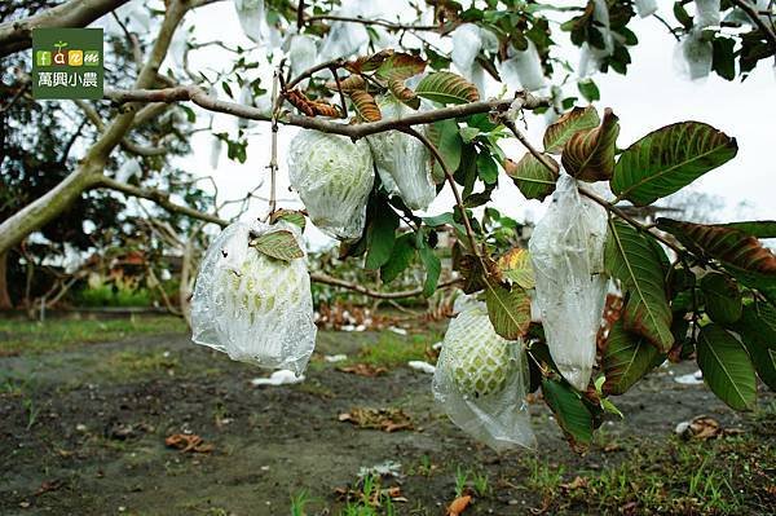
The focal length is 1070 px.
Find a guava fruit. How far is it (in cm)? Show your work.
Location: (333, 180)
Endpoints: (313, 131), (353, 237)
Apparent size = √((353 − 313)² + (237 − 131)²) = 113 px
Real size ≈ 11.6 cm
Depth = focal length × real size ÷ apparent size = 1070 × 11.6 ÷ 113 = 109.8 cm
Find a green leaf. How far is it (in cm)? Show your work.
Location: (639, 283)
Endpoints: (616, 219), (664, 351)
Apparent size = √((664 − 616)² + (351 − 219)²) = 140 px
Real size ≈ 12.3 cm
Depth = focal length × real size ÷ apparent size = 1070 × 12.3 ÷ 140 = 94.0 cm
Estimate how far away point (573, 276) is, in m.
0.955
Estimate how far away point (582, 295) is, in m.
0.954
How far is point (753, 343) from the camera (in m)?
1.017
